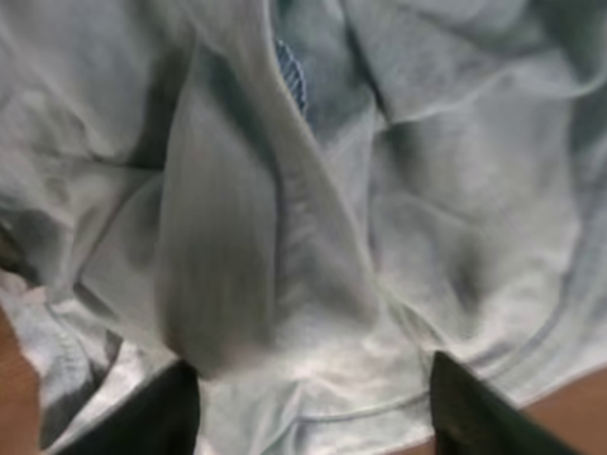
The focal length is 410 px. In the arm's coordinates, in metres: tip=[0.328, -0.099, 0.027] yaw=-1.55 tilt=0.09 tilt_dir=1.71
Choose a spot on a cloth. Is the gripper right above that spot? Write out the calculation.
Cloth: pixel (463, 215)
Where the gripper would land: (318, 344)
Offset right in the image ≈ 0.035 m
Offset up in the image ≈ 0.030 m
Image right, in the arm's axes = (cos(yaw), sin(yaw)) = (cos(-1.55), sin(-1.55)) = (0.021, -1.000)
Image up, in the arm's axes = (-sin(yaw), cos(yaw)) = (1.000, 0.021)
Move = offset right × image right + offset up × image up = 0.035 × (0.021, -1.000) + 0.030 × (1.000, 0.021) = (0.031, -0.034) m
New position = tip + move = (0.328, -0.099) + (0.031, -0.034) = (0.359, -0.133) m
Distance to move = √(0.031² + (-0.034)²) = 0.046 m
Lined up (within 0.02 m)? 0.046 ≥ 0.02, so no
